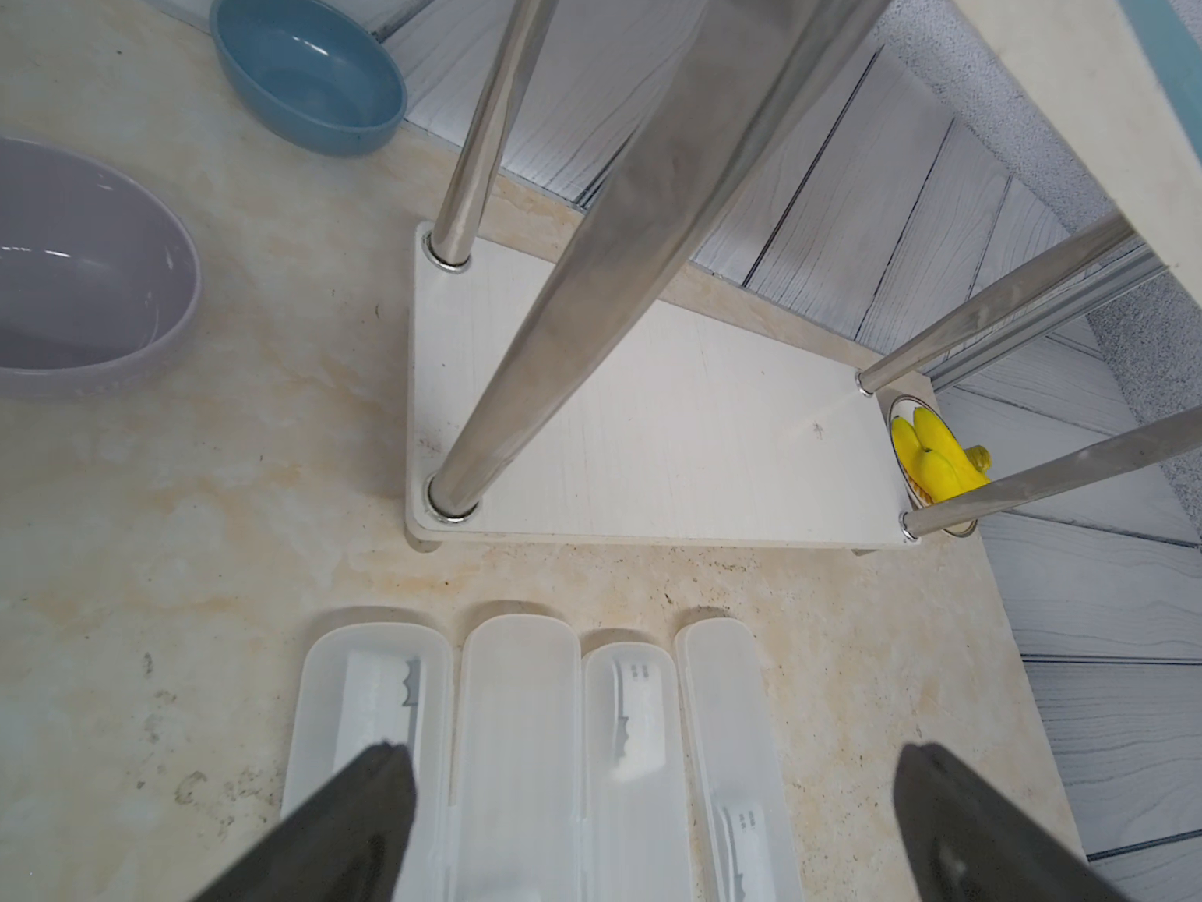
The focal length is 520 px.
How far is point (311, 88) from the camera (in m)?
0.395
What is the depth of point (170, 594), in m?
0.254
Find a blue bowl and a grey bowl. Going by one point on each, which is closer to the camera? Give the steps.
Blue bowl: at (311, 72), depth: about 39.5 cm
Grey bowl: at (37, 267), depth: about 25.3 cm
Depths: 25.3 < 39.5
Answer: grey bowl
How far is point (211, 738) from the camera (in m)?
0.244
